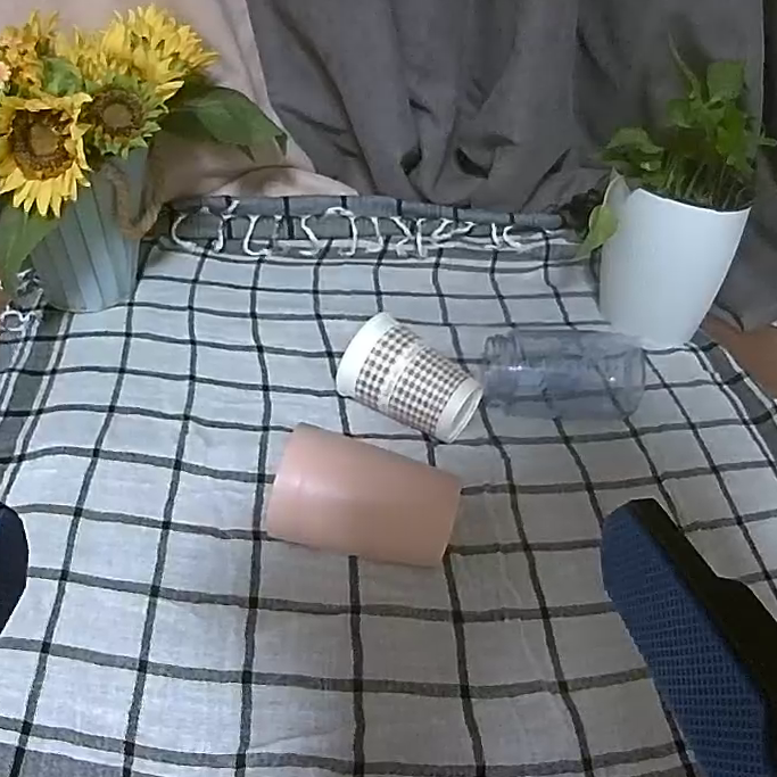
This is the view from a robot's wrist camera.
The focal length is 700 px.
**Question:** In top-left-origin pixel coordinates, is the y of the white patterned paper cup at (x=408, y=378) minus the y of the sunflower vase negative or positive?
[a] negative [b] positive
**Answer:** b

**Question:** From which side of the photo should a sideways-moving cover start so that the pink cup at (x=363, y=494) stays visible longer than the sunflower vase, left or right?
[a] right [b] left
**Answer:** b

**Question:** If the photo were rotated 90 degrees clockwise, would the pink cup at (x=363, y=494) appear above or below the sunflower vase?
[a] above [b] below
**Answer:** b

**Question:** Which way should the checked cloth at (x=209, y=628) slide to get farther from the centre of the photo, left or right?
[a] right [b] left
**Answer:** b

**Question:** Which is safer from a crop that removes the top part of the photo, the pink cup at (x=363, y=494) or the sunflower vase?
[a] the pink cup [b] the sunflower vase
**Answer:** a

